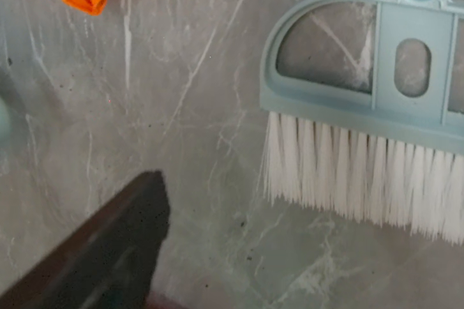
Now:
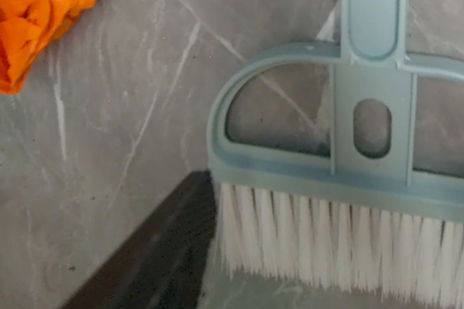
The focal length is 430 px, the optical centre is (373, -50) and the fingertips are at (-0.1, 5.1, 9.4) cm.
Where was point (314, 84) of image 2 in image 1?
[360, 25]
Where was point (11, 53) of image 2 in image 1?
out of view
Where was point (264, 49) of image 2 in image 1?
out of view
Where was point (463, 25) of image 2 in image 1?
out of view
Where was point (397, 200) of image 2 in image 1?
[432, 136]
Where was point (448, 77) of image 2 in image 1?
out of view
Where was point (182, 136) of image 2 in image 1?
[236, 70]
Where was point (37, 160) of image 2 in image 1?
[103, 87]
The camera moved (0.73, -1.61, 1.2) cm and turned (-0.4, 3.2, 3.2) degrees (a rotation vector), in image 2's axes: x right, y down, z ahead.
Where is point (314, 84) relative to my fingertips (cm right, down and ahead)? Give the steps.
Same point in image 1: (360, 25)
Lens distortion: small
Corrected for the turn = (360, 25) rotated by (0.4, -3.2, -3.2) degrees = (340, 23)
Disparity in y = 23 − 84 = -61 px
Pixels from centre = 23 − (-50) = 73 px
Depth = (focal length × move down − pixels from centre × move ahead) ÷ disparity = (430 × (-1.61) − 73 × 1.2) ÷ (-61) = (-692.3 − 87.6) ÷ (-61) = -779.9 ÷ (-61) = 12.8 cm
Right of the camera ≈ -1.8 cm
Down from the camera ≈ 3.7 cm
Offset = (right, down, depth) − fingertips = (-1.8, 3.7, 12.8) − (-0.1, 5.1, 9.4) = (-1.7, -1.4, 3.4) cm
Is that point where the fingertips would close? no
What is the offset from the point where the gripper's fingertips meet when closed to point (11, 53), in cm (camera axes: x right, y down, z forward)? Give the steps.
Same point in image 1: out of view, so can't triangulate
Depth by eye ≈ 13.3 cm
Right of the camera ≈ -11.2 cm
Down from the camera ≈ 3.0 cm
Offset = (right, down, depth) − fingertips = (-11.2, 3.0, 13.3) − (-0.1, 5.1, 9.4) = (-11.1, -2.1, 3.9) cm
Is that point where the fingertips would close? no
